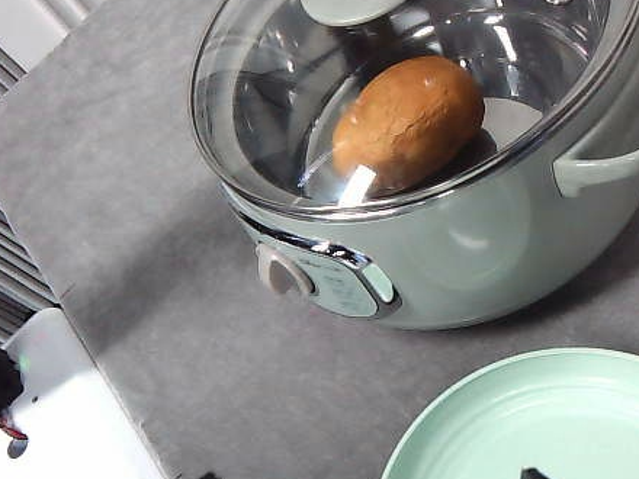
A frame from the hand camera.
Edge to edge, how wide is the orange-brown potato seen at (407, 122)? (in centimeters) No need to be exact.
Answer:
7 cm
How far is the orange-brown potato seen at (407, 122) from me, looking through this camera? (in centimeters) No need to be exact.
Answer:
36 cm
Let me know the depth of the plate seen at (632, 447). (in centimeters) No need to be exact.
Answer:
33 cm
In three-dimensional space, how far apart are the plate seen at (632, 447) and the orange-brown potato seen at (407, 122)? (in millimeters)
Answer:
207 mm
